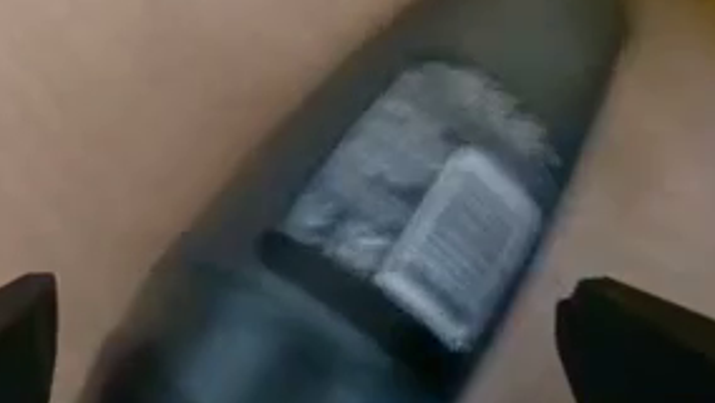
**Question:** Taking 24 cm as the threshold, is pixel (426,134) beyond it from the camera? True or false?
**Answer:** False.

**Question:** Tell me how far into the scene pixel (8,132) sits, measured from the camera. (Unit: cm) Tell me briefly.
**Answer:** Pixel (8,132) sits about 12.3 cm away.

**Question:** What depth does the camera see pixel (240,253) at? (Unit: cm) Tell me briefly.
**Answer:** It's about 10.7 cm away.

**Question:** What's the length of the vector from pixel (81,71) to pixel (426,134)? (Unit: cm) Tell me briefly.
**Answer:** Roughly 5.5 cm in a straight line.

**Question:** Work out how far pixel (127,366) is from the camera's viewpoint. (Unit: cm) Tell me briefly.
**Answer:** That's 10.7 cm.

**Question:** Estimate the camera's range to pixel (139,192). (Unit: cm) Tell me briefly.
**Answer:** Roughly 12.9 cm from the viewpoint.

